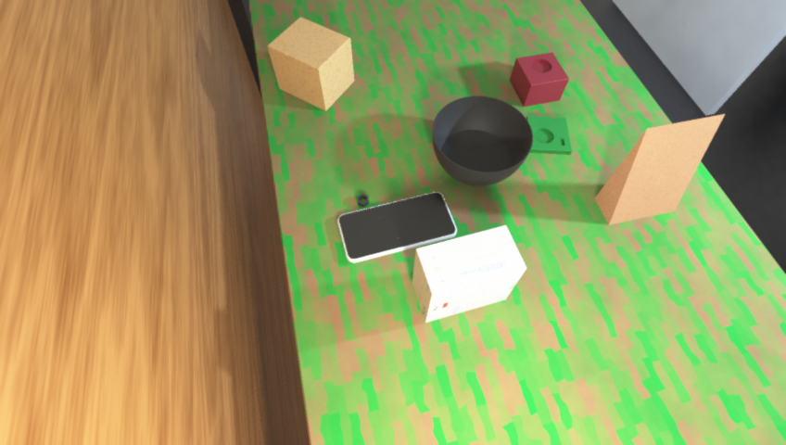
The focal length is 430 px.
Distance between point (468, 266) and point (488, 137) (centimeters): 28.1 cm
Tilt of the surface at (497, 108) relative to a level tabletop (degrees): 82°
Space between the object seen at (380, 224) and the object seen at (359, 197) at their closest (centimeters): 0.6 cm
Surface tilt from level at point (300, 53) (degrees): 0°
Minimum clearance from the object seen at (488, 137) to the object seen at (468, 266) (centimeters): 10.0 cm
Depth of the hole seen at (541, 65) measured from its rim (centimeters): 0.6 cm
